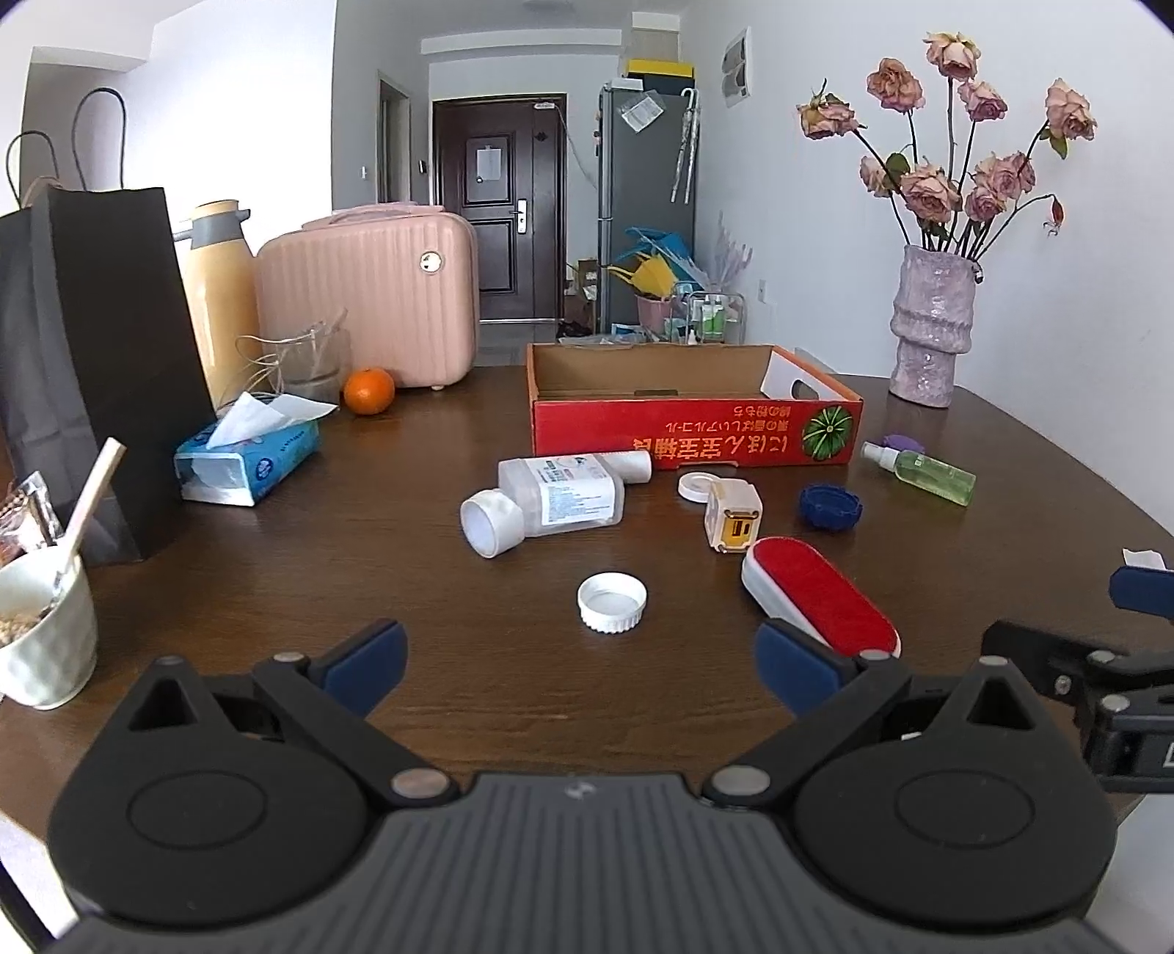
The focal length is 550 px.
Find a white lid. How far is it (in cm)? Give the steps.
Pixel: (613, 601)
Edge pixels: (579, 603), (646, 603)
Apparent span = 646 - 579 = 67 px
Actual span ~ 4.0 cm
Depth = focal length * actual span / apparent span = 550 * 4.0 / 67 = 32.8 cm
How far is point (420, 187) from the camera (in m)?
3.96
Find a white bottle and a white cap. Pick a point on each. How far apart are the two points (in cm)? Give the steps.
White bottle: pixel (577, 492), depth ~ 39.7 cm
White cap: pixel (491, 518), depth ~ 36.7 cm
Offset in the image plane ~ 6.0 cm
Depth offset = 39.7 - 36.7 = 3.0 cm
Straight-line distance = sqrt(offset in the image plane**2 + depth offset**2) = sqrt(6.0**2 + 3.0**2) = 6.7 cm
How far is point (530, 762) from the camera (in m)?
0.24
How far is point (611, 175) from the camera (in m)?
2.84
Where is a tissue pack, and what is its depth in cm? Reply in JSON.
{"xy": [238, 475], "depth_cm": 42.7}
